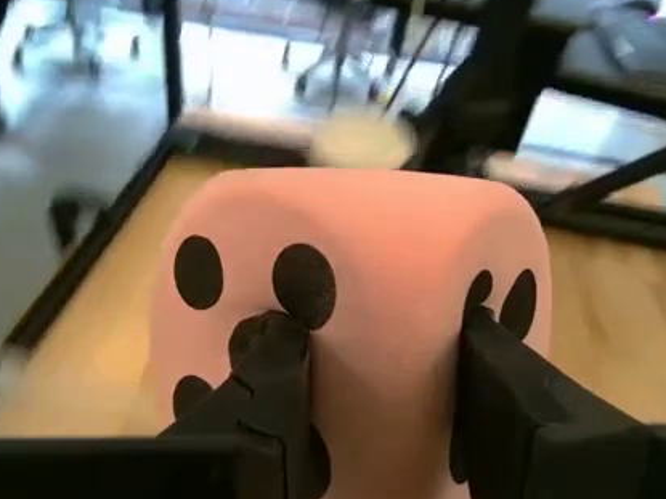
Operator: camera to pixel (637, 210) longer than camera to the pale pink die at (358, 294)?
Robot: yes
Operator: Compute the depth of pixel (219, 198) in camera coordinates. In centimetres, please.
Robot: 11.6 centimetres
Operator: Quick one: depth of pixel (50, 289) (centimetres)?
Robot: 49.7 centimetres
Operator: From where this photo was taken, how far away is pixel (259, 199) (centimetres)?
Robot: 10.8 centimetres
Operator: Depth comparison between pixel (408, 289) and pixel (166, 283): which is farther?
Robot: pixel (166, 283)
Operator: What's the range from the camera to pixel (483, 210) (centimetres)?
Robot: 10.0 centimetres
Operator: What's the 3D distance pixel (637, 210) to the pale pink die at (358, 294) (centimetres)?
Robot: 73.4 centimetres
